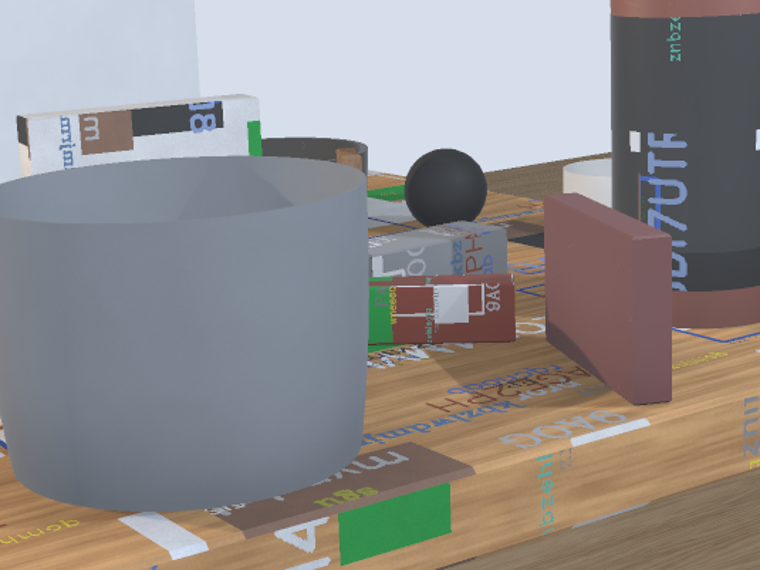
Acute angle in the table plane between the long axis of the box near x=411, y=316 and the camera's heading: 86 deg
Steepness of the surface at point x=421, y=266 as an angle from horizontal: 90 deg
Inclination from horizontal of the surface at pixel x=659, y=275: 90 deg
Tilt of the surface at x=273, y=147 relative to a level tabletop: 86 deg
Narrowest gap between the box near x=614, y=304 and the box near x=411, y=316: 1.1 cm
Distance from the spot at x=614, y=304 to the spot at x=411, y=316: 10.1 cm
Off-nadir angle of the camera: 77 deg
